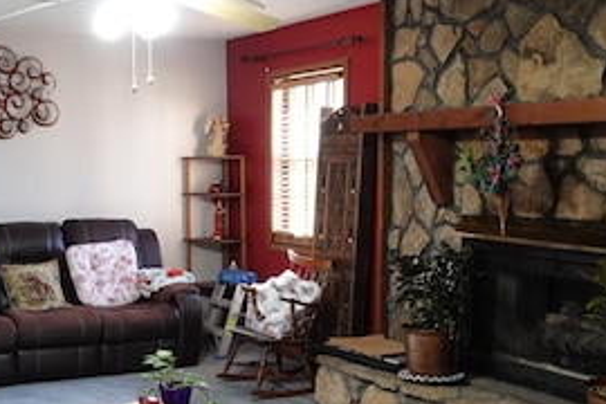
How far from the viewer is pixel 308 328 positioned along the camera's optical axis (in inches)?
227

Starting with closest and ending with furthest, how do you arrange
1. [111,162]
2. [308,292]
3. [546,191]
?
[546,191]
[308,292]
[111,162]

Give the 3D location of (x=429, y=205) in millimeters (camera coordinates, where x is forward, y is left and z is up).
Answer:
(5383, -697, -29)

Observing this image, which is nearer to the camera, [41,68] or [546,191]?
[546,191]

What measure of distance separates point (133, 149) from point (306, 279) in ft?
6.41

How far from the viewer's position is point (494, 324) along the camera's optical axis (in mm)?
4999

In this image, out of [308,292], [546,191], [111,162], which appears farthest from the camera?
[111,162]

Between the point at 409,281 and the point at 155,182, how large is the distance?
2825 millimetres

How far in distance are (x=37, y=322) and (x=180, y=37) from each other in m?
2.58

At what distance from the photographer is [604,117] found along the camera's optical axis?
4134 millimetres

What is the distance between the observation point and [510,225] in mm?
4812

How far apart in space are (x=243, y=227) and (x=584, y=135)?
3280mm

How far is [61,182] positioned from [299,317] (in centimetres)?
228

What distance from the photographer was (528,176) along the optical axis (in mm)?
4752

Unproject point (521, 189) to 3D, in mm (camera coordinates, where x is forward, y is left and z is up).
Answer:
(4783, -1057, 49)

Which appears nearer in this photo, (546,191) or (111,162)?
(546,191)

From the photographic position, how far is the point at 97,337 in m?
5.93

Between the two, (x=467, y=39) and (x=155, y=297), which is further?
(x=155, y=297)

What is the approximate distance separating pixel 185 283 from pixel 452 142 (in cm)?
233

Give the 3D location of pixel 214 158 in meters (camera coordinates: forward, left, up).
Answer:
(7.30, 0.71, 0.35)

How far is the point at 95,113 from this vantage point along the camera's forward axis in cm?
695

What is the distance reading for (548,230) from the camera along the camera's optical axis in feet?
15.0

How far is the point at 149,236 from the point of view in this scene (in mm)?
6937
